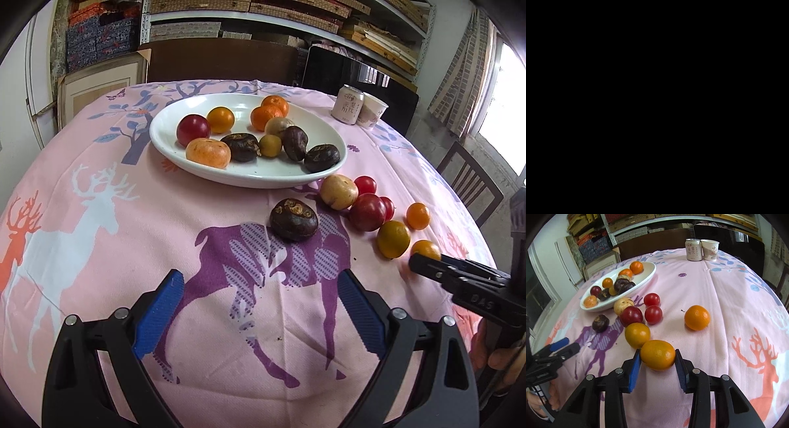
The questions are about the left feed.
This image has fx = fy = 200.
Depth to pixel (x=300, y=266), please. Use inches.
Pixel (x=300, y=266) has a depth from the camera of 6.1 inches.
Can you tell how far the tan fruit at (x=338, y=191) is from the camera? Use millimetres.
The tan fruit at (x=338, y=191) sits 183 millimetres from the camera.
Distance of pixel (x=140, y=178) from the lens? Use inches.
Pixel (x=140, y=178) sits 7.4 inches from the camera.
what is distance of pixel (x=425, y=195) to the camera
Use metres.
In this image, the depth of pixel (x=425, y=195) is roughly 0.273 metres.
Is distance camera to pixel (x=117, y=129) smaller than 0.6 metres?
Yes
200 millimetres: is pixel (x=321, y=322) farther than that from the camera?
No
